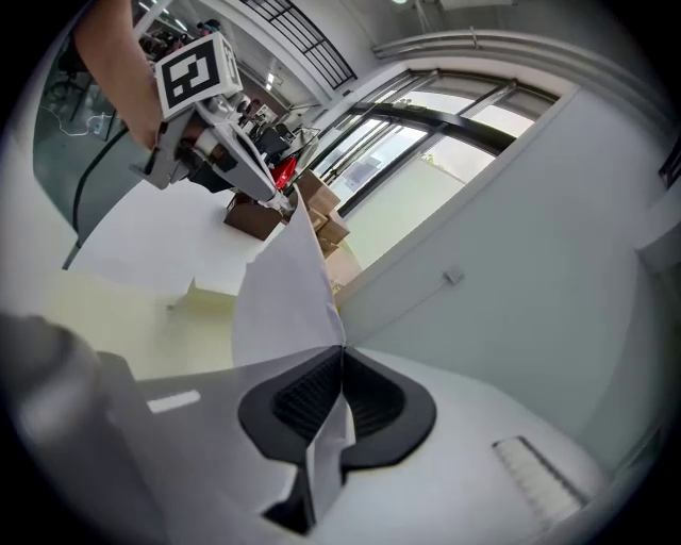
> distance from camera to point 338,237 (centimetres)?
140.8 centimetres
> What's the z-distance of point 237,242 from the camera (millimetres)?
420 millimetres
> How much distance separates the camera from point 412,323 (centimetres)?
80.5 centimetres
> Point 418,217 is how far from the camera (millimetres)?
1296 millimetres
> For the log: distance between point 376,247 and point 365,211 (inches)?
18.9 inches
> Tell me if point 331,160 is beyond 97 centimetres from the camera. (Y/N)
Y
